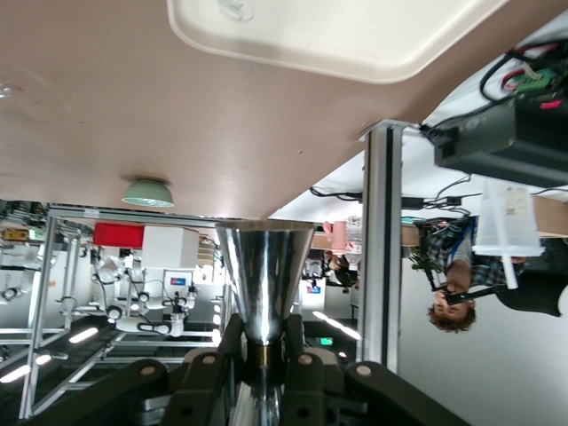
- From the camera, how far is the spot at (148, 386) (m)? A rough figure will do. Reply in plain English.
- I'd estimate 0.10 m.
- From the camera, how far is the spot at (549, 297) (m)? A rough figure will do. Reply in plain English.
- I'd estimate 1.67 m.
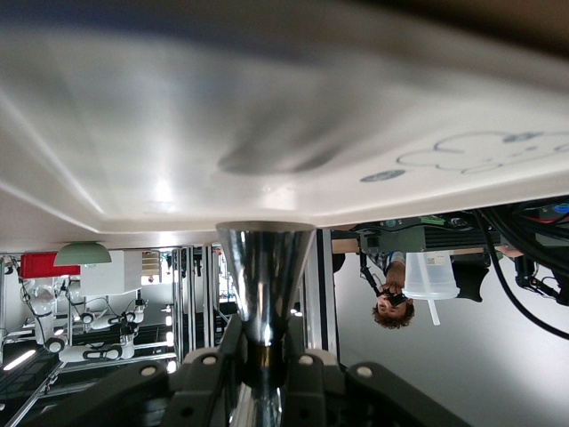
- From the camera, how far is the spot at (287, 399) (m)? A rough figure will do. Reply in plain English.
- I'd estimate 0.09 m.
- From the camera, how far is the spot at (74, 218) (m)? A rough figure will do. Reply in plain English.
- I'd estimate 0.19 m.
